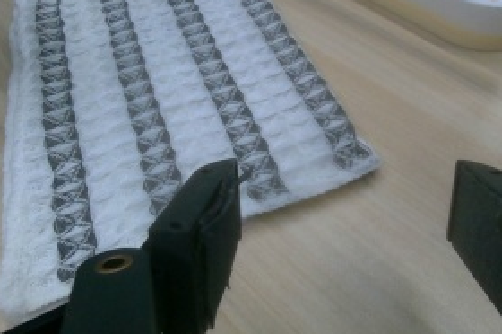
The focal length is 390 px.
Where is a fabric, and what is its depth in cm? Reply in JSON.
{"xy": [165, 83], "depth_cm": 18.4}
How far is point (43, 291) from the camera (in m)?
0.132
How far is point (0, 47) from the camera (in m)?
0.211
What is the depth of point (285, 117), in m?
0.169
